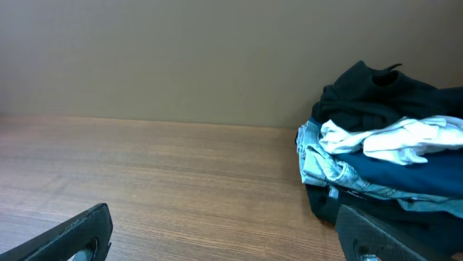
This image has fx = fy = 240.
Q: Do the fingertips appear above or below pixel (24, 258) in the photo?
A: Above
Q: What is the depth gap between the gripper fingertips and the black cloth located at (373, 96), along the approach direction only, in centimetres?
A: Approx. 27.1 cm
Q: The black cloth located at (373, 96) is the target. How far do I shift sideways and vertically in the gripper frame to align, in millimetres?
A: Right: 217 mm and down: 30 mm
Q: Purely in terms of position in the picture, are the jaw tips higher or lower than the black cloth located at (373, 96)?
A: Lower
